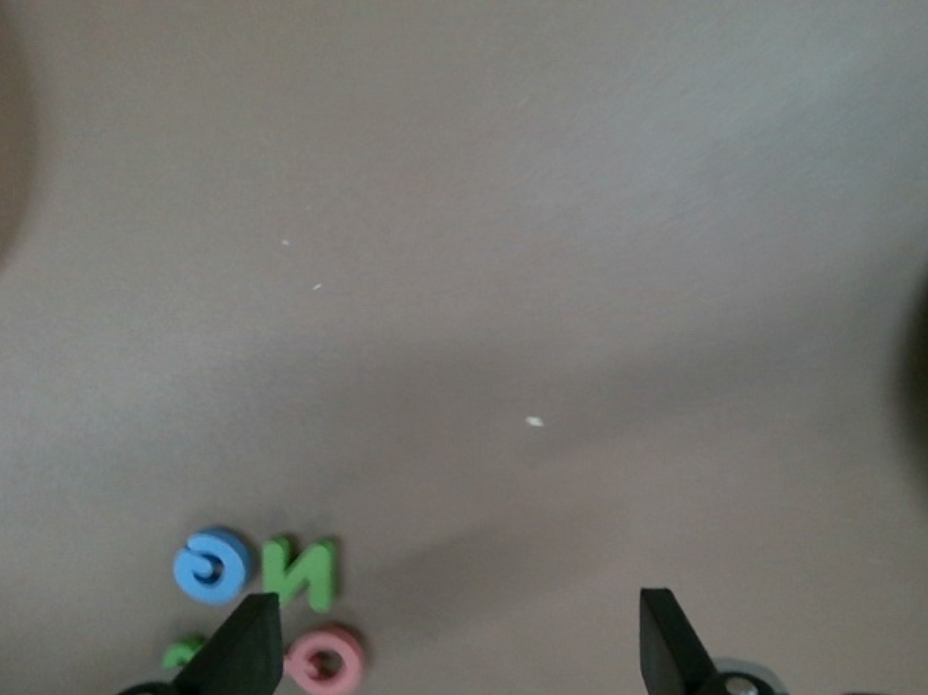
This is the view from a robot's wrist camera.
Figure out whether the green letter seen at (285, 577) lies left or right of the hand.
Left
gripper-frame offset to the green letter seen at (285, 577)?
Left 8.3 cm, down 3.9 cm, forward 10.0 cm
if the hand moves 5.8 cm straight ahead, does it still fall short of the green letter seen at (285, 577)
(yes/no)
Yes
